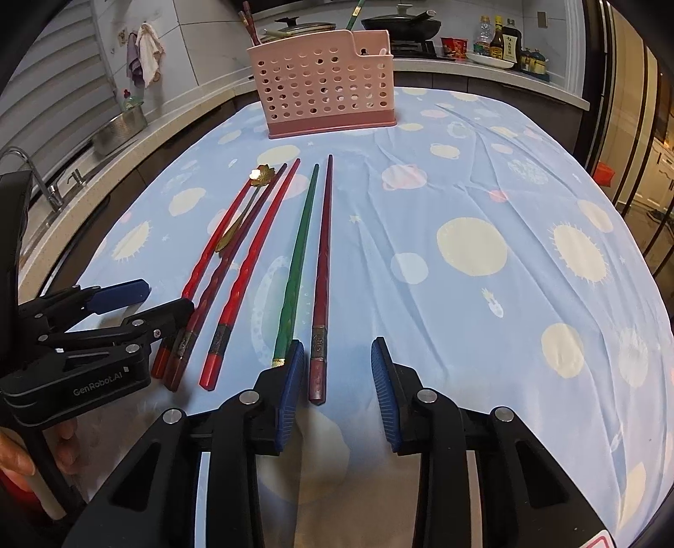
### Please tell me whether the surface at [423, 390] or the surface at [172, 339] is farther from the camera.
the surface at [172, 339]

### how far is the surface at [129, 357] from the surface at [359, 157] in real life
25.7 centimeters

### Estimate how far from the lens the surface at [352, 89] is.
26.8 centimeters

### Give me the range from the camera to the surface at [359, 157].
24.8 centimeters

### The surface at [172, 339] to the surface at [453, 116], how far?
45.2 centimeters

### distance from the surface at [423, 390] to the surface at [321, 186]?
19.2 centimeters

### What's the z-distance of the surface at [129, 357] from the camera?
8.1 centimeters

